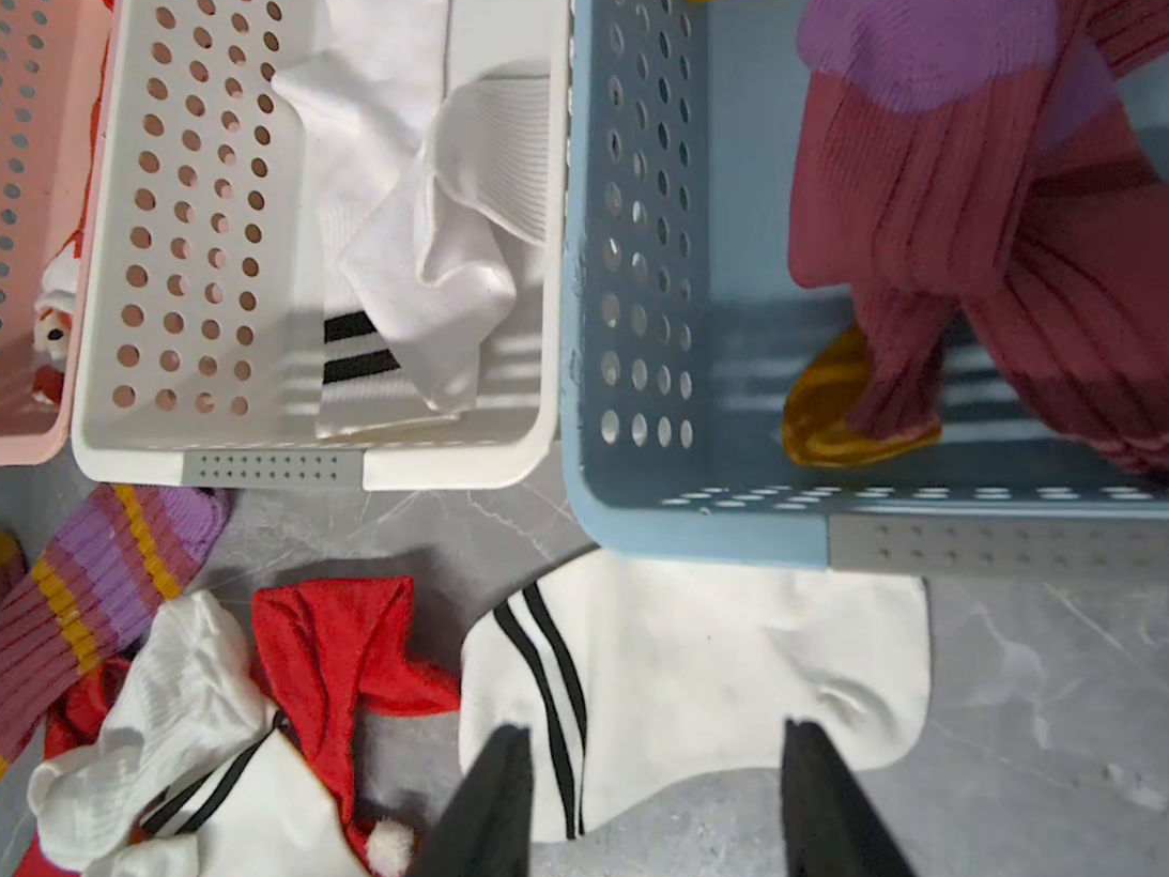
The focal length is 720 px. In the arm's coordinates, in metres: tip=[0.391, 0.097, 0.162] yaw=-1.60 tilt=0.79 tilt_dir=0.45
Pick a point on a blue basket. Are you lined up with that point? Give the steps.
Blue basket: at (686, 518)
Where the gripper would land, going straight down: (838, 625)
Gap right in the picture ≈ -0.019 m
Gap up in the picture ≈ 0.029 m
Picture right, in the arm's axes = (cos(yaw), sin(yaw)) = (cos(-1.60), sin(-1.60)) = (-0.029, -1.000)
Picture up, in the arm's axes = (-sin(yaw), cos(yaw)) = (1.000, -0.029)
Move = gap right × picture right + gap up × picture up = -0.019 × (-0.029, -1.000) + 0.029 × (1.000, -0.029) = (0.030, 0.018) m
New position = tip + move = (0.391, 0.097) + (0.030, 0.018) = (0.421, 0.115) m
Distance to move = √(0.030² + 0.018²) = 0.035 m
Lined up (within 0.02 m)? 0.035 ≥ 0.02, so no
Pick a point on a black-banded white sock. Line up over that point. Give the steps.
Black-banded white sock: at (696, 672)
Where the gripper would land, going straight down: (838, 625)
Gap right in the picture ≈ -0.048 m
Gap up in the picture ≈ -0.017 m
Picture right, in the arm's axes = (cos(yaw), sin(yaw)) = (cos(-1.60), sin(-1.60)) = (-0.029, -1.000)
Picture up, in the arm's axes = (-sin(yaw), cos(yaw)) = (1.000, -0.029)
Move = gap right × picture right + gap up × picture up = -0.048 × (-0.029, -1.000) + (-0.017) × (1.000, -0.029) = (-0.016, 0.048) m
New position = tip + move = (0.391, 0.097) + (-0.016, 0.048) = (0.375, 0.145) m
Distance to move = √((-0.016)² + 0.048²) = 0.051 m
Lined up before moving (within 0.02 m)? 0.051 ≥ 0.02, so no
